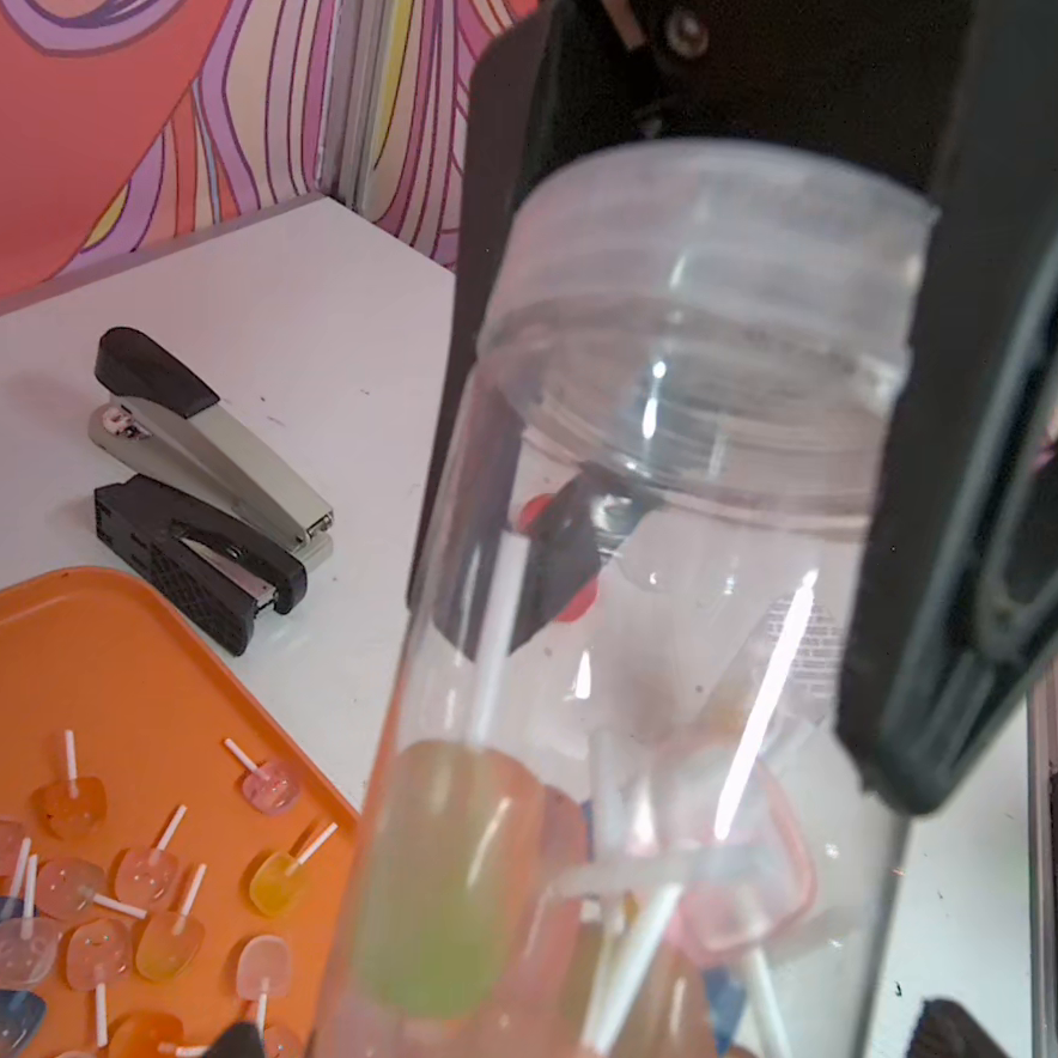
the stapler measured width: 8.9cm
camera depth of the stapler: 41.4cm
